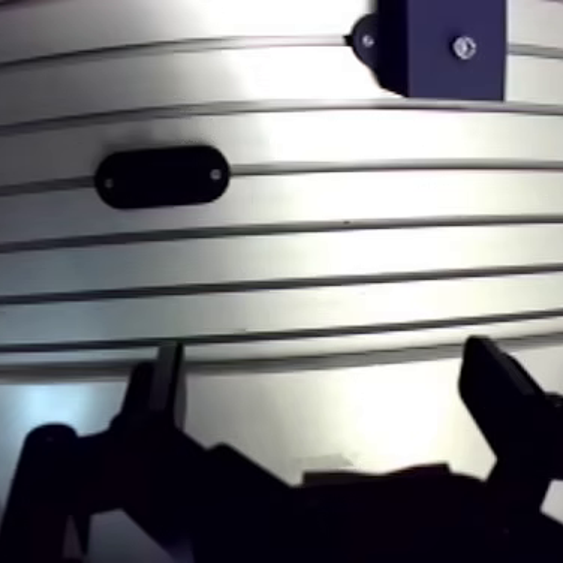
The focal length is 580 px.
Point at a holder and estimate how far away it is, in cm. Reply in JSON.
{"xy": [160, 177], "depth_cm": 42.5}
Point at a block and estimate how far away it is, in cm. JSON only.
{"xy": [442, 47], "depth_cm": 33.4}
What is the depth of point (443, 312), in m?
0.499
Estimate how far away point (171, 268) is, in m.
0.476
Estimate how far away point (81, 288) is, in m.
0.482
